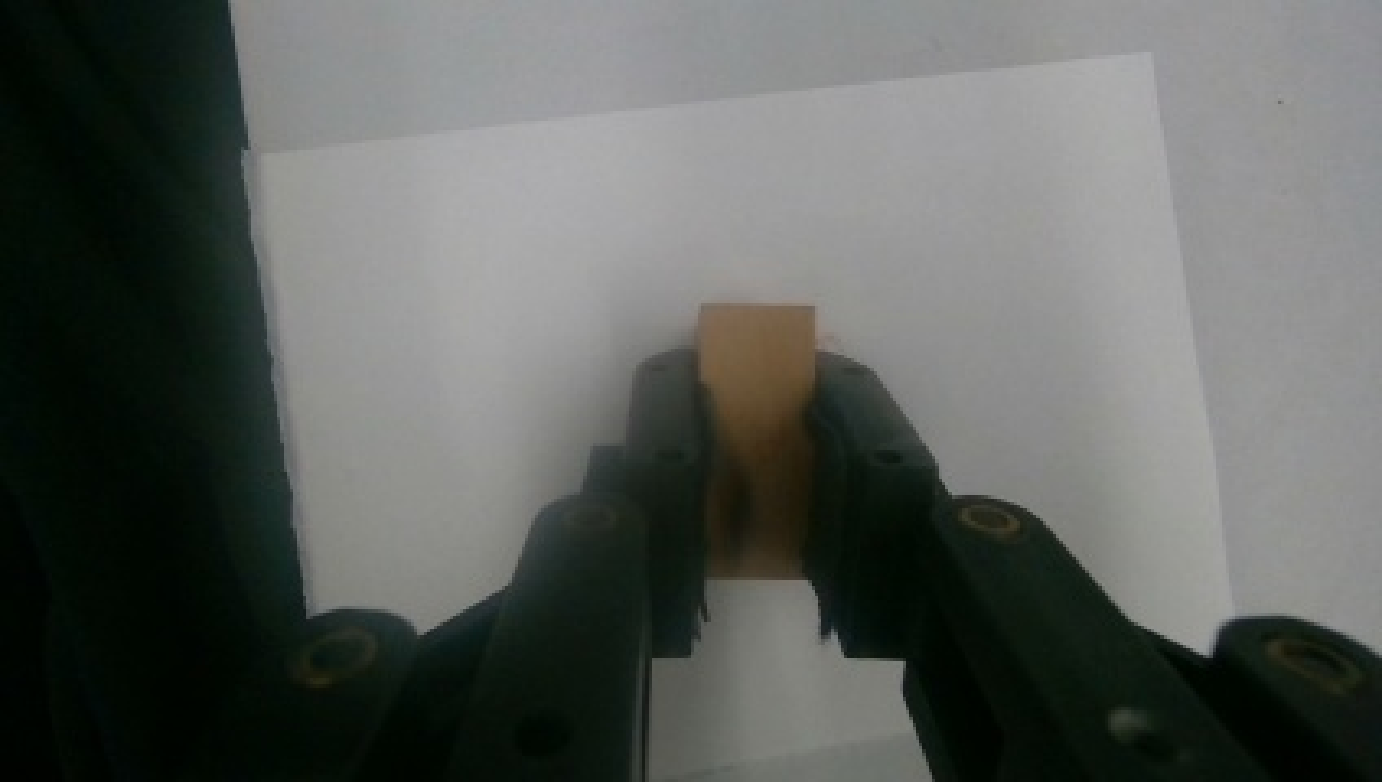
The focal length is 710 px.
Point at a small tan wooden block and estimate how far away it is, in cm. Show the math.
Location: (754, 340)
Edges: (756, 307), (756, 575)
Size in the image = 575 - 307 = 268 px
True size ~ 3.4 cm
Depth = focal length * true size / size in the image = 710 * 3.4 / 268 = 9.0 cm
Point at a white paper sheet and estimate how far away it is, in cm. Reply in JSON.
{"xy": [490, 259], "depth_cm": 11.2}
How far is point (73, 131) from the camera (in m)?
0.107
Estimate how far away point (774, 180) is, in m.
0.115
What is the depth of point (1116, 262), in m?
0.119
